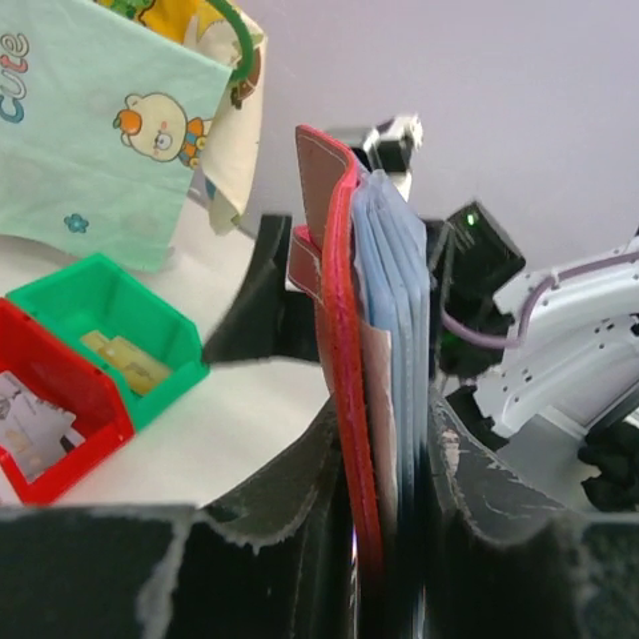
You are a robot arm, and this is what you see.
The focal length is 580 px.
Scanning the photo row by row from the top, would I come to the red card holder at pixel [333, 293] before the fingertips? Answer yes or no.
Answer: Yes
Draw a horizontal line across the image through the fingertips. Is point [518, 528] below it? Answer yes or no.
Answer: Yes
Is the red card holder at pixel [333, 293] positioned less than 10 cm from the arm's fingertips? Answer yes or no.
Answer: Yes
